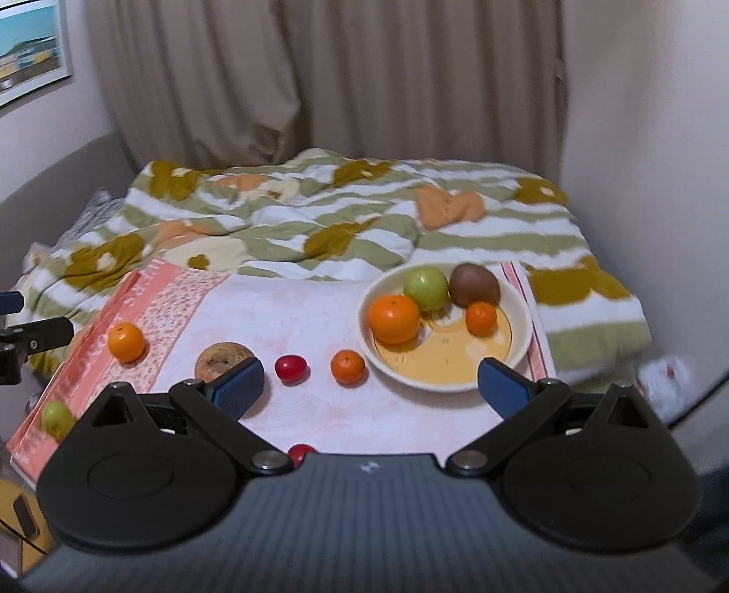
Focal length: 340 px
depth to the red plum-like fruit seen at <291, 368> (mm) = 348
measured depth of the surface at <328, 391> (mm) = 345
the small orange mandarin seen at <349, 366> / the surface at <628, 180> distance (mm) = 934
depth of the cream oval bowl seen at <519, 338> (mm) = 346
the pale pink towel seen at <319, 319> camera distance (mm) = 427
nearer the camera, the small orange mandarin seen at <349, 366> or the surface at <209, 204> = small orange mandarin seen at <349, 366>
